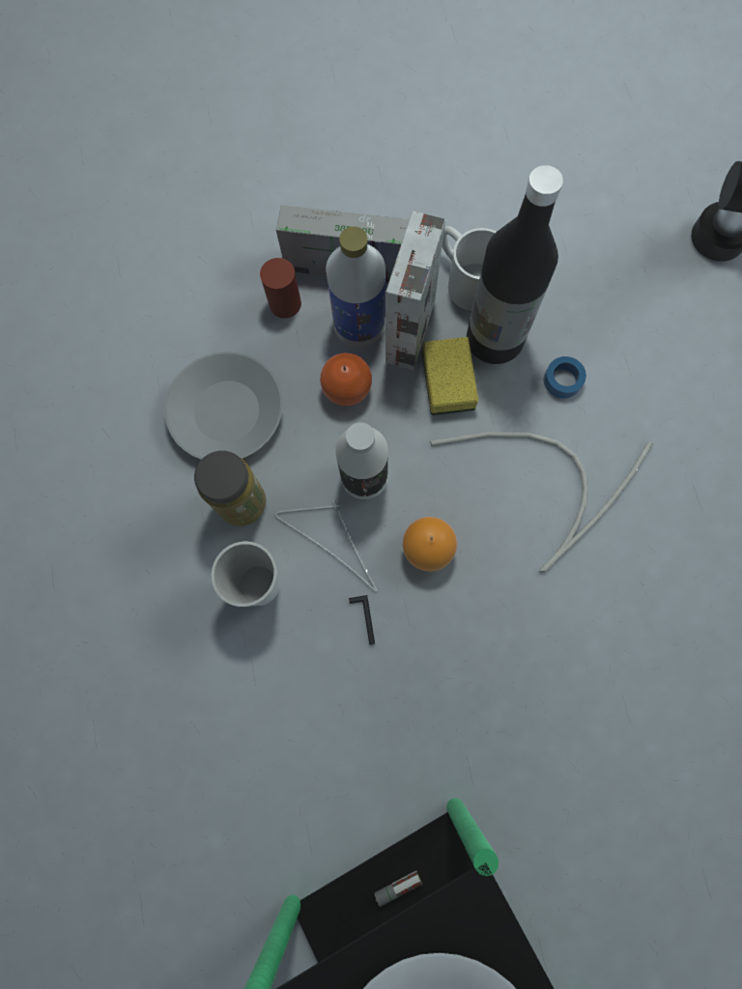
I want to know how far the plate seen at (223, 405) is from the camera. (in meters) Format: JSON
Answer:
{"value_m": 0.903}
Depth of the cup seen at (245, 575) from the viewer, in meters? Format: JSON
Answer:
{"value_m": 0.846}
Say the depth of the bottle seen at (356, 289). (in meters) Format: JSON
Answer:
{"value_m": 0.795}
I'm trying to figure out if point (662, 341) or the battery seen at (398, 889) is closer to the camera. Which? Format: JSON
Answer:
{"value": "battery seen at (398, 889)"}
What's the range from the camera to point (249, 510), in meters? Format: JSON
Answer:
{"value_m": 0.815}
